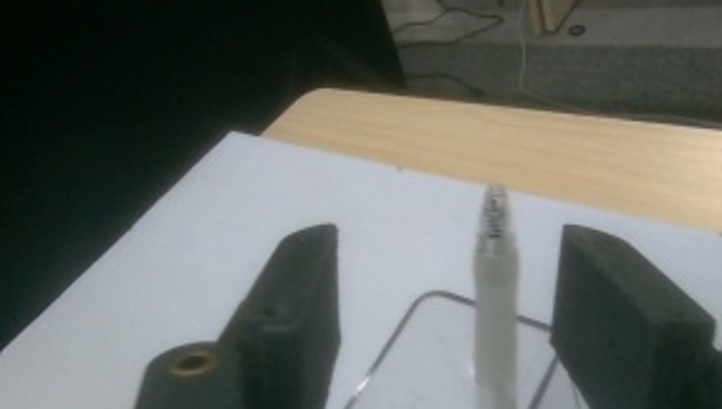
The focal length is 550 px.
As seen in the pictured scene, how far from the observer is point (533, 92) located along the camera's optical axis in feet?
4.977

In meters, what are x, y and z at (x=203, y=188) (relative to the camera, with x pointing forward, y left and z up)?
(0.455, 0.126, 0.013)

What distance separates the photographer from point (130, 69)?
3.308 feet

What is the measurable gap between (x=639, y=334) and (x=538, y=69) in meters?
1.640

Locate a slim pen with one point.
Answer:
[496, 316]

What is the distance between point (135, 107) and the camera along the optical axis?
1023mm

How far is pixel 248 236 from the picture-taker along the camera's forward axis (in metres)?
0.389

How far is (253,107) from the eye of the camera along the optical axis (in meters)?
1.213

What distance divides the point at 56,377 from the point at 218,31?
89.4 cm

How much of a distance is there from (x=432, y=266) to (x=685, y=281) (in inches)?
5.00

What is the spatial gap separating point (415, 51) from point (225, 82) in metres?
0.928

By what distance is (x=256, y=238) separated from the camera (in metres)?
0.384

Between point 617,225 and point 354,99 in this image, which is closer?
point 617,225

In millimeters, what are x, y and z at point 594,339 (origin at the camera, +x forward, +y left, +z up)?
(82, -37, -21)

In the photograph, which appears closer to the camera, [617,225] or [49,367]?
[617,225]

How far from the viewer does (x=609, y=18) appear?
5.352 ft

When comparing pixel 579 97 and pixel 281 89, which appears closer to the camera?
pixel 281 89

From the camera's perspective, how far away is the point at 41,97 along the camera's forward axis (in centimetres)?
91.2
